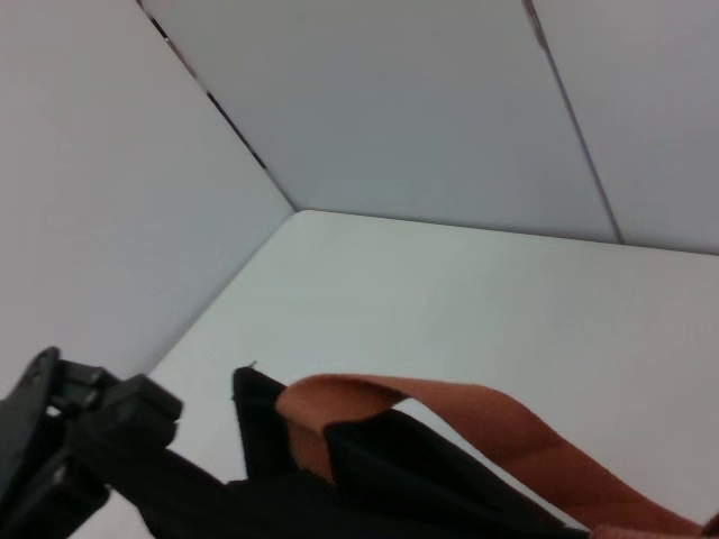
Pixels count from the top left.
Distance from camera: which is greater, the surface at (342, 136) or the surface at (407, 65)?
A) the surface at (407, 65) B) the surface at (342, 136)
B) the surface at (342, 136)
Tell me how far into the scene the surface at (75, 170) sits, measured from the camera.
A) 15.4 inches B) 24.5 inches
B) 24.5 inches
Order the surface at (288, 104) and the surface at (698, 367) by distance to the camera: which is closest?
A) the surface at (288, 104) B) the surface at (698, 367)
B) the surface at (698, 367)
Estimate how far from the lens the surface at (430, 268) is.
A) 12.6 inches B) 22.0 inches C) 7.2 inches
B) 22.0 inches
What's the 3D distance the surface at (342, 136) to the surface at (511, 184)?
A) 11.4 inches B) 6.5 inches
B) 6.5 inches
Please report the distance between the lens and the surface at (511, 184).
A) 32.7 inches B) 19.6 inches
B) 19.6 inches
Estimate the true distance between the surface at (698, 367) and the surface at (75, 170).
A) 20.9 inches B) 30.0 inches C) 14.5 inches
A) 20.9 inches
